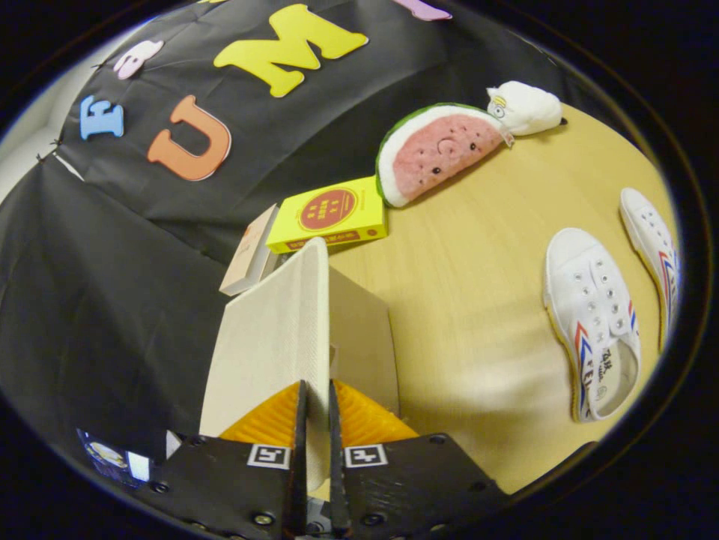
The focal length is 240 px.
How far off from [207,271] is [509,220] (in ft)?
3.477

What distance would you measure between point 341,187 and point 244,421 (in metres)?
0.552

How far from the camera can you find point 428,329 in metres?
0.300

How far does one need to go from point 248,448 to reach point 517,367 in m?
0.256

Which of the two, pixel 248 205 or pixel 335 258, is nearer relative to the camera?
pixel 335 258

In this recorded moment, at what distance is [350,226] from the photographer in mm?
448

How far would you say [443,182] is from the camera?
17.75 inches

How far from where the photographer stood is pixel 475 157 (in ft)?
1.184

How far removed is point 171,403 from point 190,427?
0.156m

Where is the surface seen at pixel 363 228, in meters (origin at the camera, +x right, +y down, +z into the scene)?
(0.009, -0.088, 0.443)

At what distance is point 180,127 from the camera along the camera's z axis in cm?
50.2

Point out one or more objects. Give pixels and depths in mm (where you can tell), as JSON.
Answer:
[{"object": "watermelon plush", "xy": [438, 153], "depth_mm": 360}, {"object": "slim pale carton", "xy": [248, 251], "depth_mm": 568}, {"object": "tabletop", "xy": [475, 301], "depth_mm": 280}, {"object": "white plush", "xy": [523, 108]}, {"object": "yellow box", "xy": [329, 213], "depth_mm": 492}]

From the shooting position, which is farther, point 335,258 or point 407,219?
point 335,258

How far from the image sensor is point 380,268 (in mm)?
431

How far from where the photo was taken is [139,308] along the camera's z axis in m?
0.627

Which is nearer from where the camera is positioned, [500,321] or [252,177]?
[500,321]

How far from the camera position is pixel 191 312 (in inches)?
31.24

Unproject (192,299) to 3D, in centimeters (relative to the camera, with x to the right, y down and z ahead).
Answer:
(-67.9, 13.8, 80.9)
